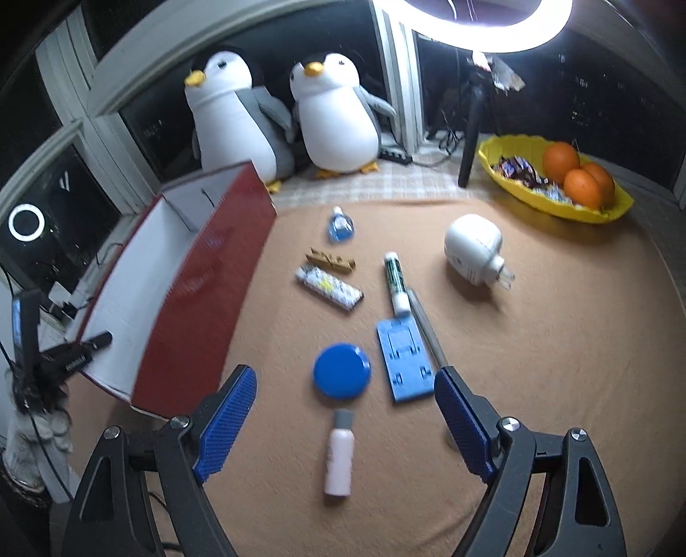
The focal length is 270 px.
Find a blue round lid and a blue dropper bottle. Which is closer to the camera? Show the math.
Blue round lid: at (340, 371), depth ≈ 22.0 cm
Blue dropper bottle: at (340, 225), depth ≈ 31.4 cm
Compare the depths: 22.0 < 31.4
Closer: blue round lid
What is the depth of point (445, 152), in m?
0.402
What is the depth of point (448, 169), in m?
0.375
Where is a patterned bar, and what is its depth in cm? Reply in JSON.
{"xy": [330, 287], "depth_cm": 27.3}
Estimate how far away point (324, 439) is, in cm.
20.1
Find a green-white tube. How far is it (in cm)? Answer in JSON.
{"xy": [396, 280], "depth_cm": 25.7}
